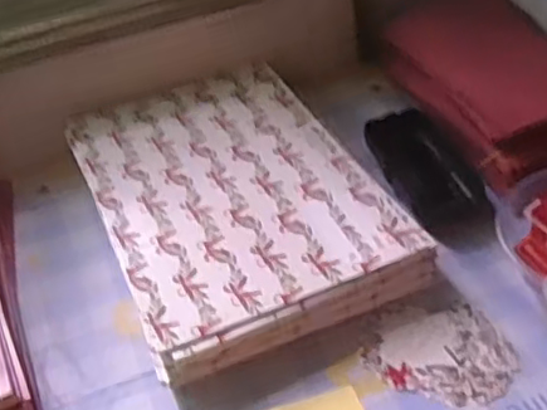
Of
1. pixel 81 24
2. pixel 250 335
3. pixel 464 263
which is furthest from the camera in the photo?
pixel 81 24

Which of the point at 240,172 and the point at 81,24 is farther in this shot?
the point at 81,24

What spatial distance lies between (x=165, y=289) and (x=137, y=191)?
3.94 inches

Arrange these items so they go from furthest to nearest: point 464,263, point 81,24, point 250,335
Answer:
point 81,24
point 464,263
point 250,335

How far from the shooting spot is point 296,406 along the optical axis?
429 millimetres

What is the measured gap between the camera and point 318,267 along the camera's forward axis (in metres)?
0.463

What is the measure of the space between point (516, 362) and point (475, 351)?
23 mm

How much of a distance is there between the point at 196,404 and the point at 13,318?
0.153 meters

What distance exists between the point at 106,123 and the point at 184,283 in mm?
195

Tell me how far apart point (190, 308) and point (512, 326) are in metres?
0.192

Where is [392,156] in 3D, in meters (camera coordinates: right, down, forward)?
(0.089, -0.036, 0.565)

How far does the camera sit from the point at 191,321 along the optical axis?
439 mm

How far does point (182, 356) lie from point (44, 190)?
0.237 meters

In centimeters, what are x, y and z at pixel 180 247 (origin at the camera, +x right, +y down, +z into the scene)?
(-6.0, 2.7, 48.8)

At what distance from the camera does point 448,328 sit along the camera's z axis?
458 mm

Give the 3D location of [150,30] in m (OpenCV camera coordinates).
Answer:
(-0.107, -0.151, 0.652)

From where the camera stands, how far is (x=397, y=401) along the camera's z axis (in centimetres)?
42.6

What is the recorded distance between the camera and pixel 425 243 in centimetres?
46.9

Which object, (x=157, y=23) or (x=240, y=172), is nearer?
(x=240, y=172)

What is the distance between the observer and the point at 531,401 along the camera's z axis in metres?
0.419

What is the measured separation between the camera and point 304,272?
462 mm

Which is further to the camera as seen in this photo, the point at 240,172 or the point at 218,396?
the point at 240,172

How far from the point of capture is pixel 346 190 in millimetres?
511
